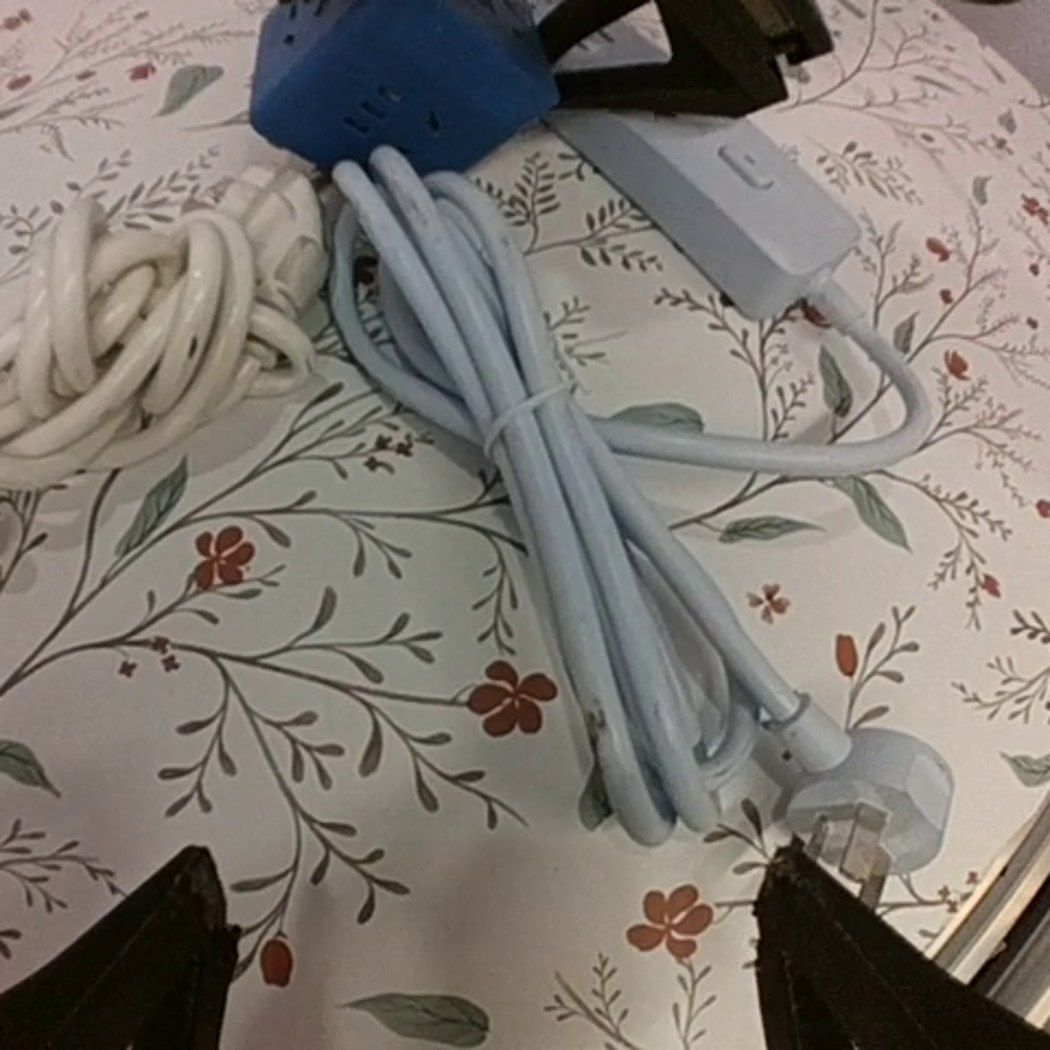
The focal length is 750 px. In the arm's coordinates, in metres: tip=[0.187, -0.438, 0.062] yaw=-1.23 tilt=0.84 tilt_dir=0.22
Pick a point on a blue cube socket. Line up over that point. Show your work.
Blue cube socket: at (425, 77)
Where the gripper would land: (455, 868)
Offset right in the image: about -0.015 m
Offset up in the image: about 0.172 m
Image right, in the arm's axes = (cos(yaw), sin(yaw)) = (cos(-1.23), sin(-1.23)) = (0.334, -0.942)
Image up, in the arm's axes = (-sin(yaw), cos(yaw)) = (0.942, 0.334)
Move = offset right * image right + offset up * image up = -0.015 * (0.334, -0.942) + 0.172 * (0.942, 0.334) = (0.157, 0.072) m
Target = tip + move = (0.187, -0.438) + (0.157, 0.072) = (0.344, -0.366) m
Length of the move = sqrt(0.157^2 + 0.072^2) = 0.173 m
Lined up before the move (within 0.02 m)? 0.173 >= 0.02, so no
